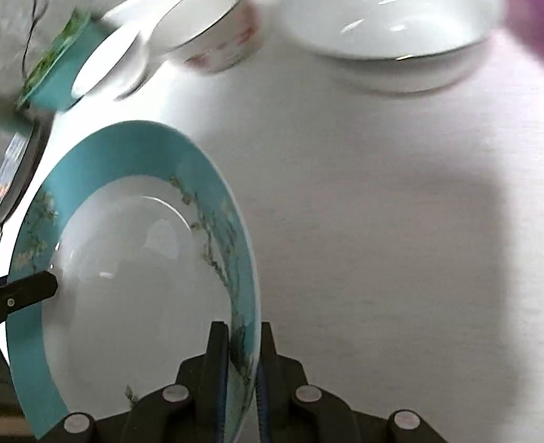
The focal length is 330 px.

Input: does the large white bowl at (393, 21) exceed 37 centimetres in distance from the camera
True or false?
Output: False.
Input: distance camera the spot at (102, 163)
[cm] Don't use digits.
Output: Seventeen centimetres.
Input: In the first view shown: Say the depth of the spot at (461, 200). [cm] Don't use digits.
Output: Sixteen centimetres.
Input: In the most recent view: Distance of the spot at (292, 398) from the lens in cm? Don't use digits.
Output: Seven centimetres.
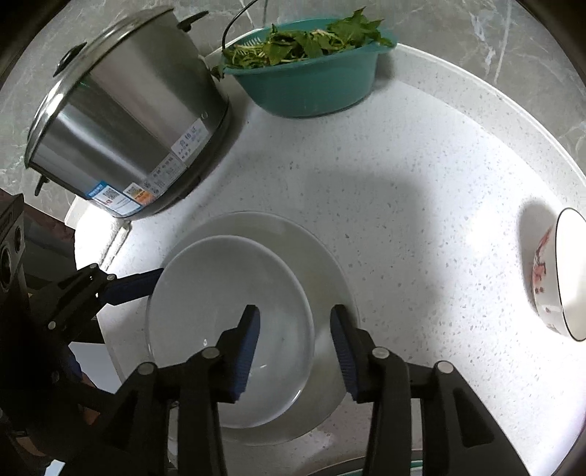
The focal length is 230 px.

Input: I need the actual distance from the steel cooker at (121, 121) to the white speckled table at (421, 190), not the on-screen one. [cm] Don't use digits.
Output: Twenty-seven centimetres.
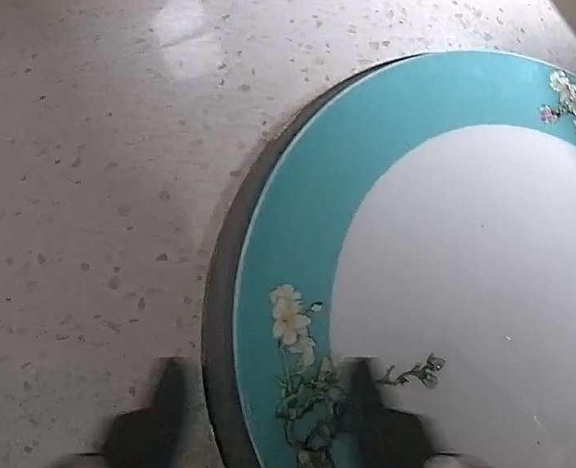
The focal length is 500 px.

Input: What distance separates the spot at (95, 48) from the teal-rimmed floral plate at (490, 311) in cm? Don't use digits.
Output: Sixteen centimetres.
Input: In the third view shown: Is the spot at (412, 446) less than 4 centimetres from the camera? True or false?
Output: False.
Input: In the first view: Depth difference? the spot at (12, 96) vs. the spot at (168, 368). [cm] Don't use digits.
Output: Forty centimetres.
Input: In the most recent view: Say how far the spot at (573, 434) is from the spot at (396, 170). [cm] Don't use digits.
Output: Ten centimetres.
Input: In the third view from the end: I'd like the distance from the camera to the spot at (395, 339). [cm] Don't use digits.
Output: Fifteen centimetres.
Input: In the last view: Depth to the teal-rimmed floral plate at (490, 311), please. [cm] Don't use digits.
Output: Fourteen centimetres.
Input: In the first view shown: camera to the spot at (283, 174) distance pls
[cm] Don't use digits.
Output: Twenty-one centimetres.
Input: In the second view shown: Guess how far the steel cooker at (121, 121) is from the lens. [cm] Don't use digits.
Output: Twelve centimetres.
